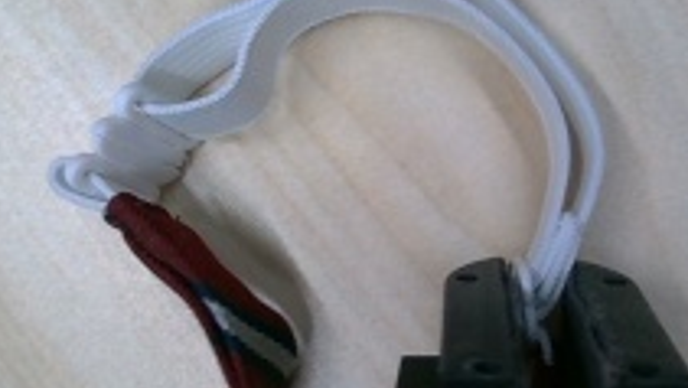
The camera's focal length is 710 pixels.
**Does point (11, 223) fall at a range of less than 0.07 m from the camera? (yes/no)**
no

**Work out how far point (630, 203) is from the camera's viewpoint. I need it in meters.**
approximately 0.109 m

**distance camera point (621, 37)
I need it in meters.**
approximately 0.111 m

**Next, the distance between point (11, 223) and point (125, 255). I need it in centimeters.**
approximately 1.9 cm

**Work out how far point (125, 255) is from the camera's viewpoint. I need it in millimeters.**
approximately 122 mm

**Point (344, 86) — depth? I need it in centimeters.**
approximately 11.7 cm

